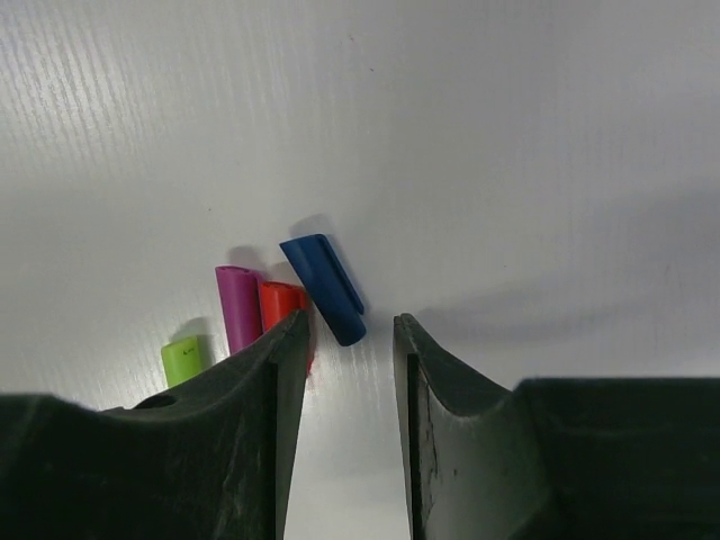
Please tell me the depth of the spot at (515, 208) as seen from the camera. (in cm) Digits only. 15.0
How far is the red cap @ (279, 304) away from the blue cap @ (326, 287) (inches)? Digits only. 0.7
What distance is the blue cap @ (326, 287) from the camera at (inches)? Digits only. 5.9
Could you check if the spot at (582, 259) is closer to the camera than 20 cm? yes
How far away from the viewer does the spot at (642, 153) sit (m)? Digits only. 0.145
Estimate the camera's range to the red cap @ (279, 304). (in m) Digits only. 0.151
